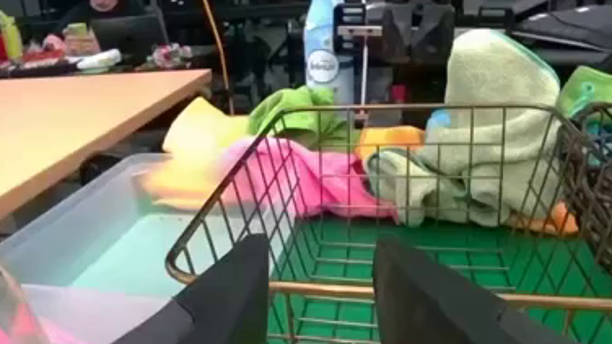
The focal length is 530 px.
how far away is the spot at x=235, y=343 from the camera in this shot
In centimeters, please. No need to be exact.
7 centimeters
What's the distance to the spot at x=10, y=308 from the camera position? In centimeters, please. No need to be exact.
13 centimeters
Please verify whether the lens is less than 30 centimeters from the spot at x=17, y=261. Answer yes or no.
No
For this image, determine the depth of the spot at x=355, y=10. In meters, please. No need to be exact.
0.59 meters
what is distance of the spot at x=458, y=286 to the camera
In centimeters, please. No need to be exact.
8 centimeters
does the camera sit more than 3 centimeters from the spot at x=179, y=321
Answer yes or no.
Yes
